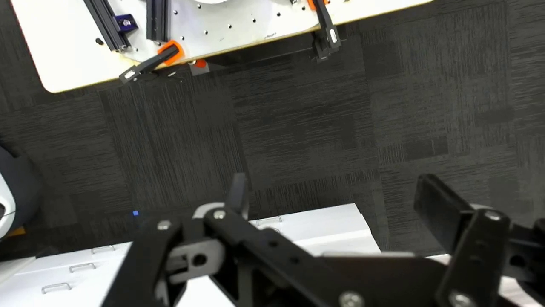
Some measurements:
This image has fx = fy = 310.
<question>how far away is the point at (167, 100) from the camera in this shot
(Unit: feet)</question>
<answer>5.0</answer>
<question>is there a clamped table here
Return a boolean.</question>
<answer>True</answer>
